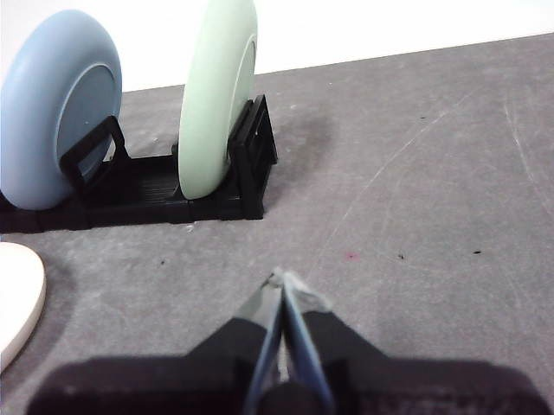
Is the separation between point (352, 193) and the camera under 0.7 meters?
Answer:
yes
How far is point (47, 47) from me, looking through this camera?
Answer:
approx. 0.306 meters
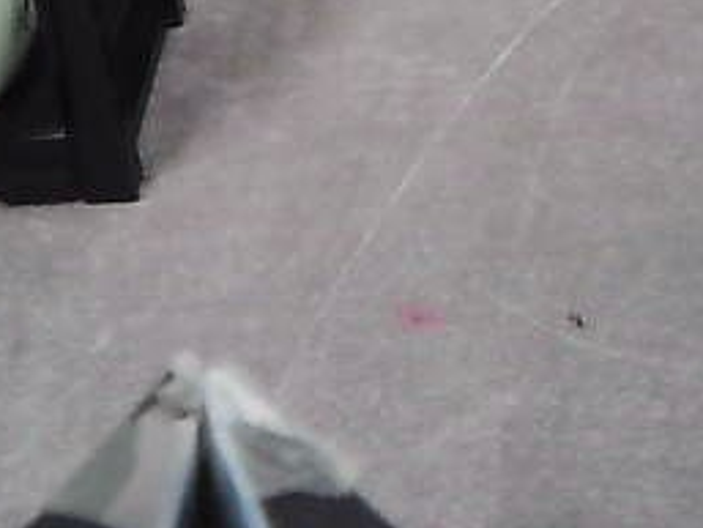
Is the separation between point (181, 225) and the camera under 0.73 meters?
Answer:
yes
How far is point (233, 359) from me, looking through this camera?
Answer:
approx. 0.303 meters
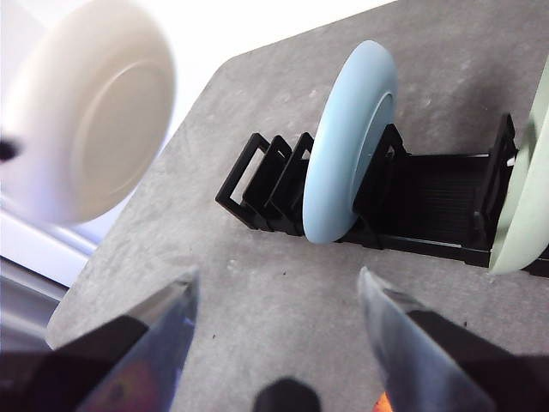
Is the separation between point (231, 83) and the camera under 2 meters?
Answer:
yes
How far is point (324, 93) from me, looking through this camera?
Answer:
approx. 0.646 meters
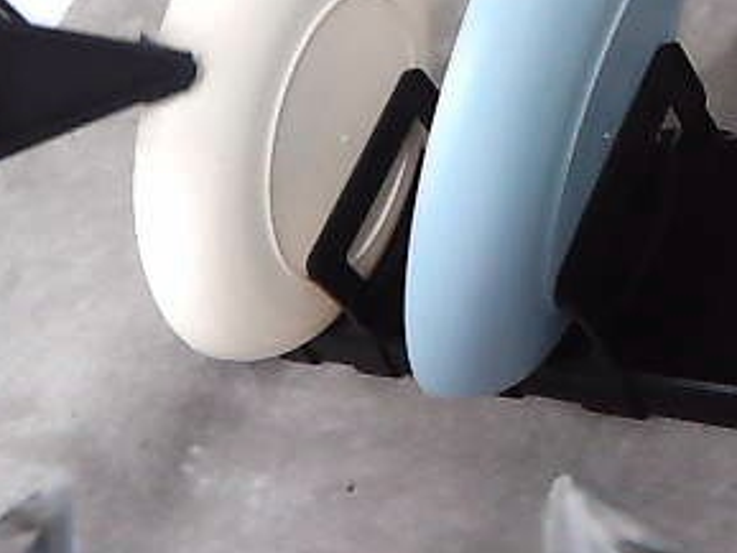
Is the separation between point (460, 138) and the camera under 0.4 meters?
Answer:
yes
How far is point (728, 189) from me, looking through this camera?
Answer:
approx. 0.438 meters
